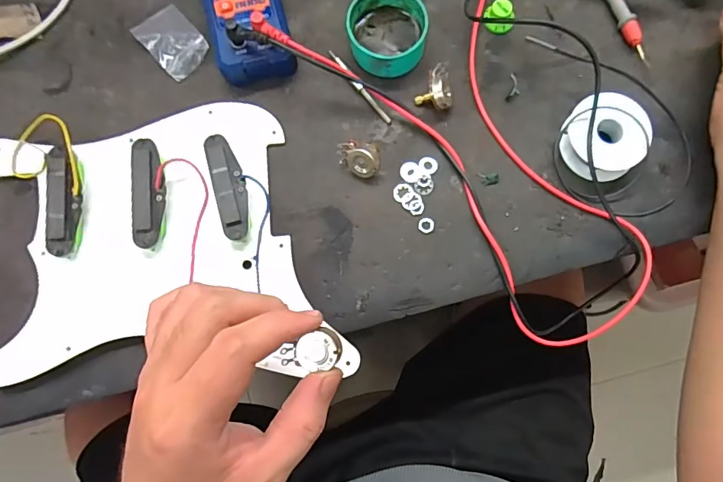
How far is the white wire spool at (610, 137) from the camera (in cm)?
34.0
